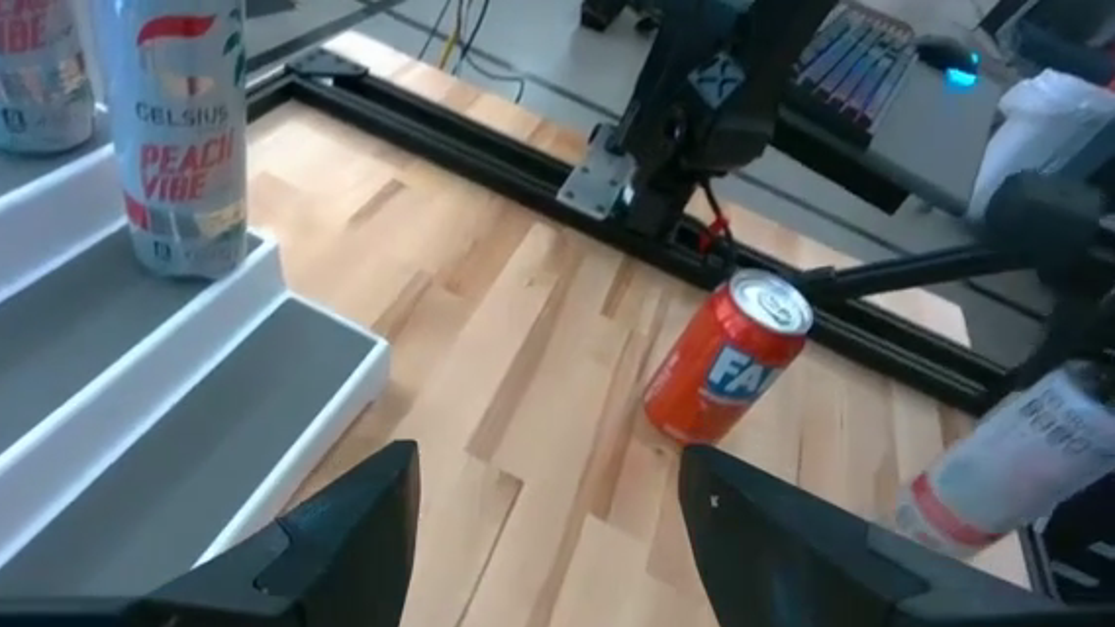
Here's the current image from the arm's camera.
Drag the orange can at (743,339) horizontally toward the nearest side edge of the frame. Which of its sides is at the front, right or left?
Answer: right
If the wrist turned the camera away from the orange can at (743,339), would it be turning right or left?
Answer: left
Is the strip of image to the left of the blue can at (6,42) narrower than the strip to its right?
Answer: yes
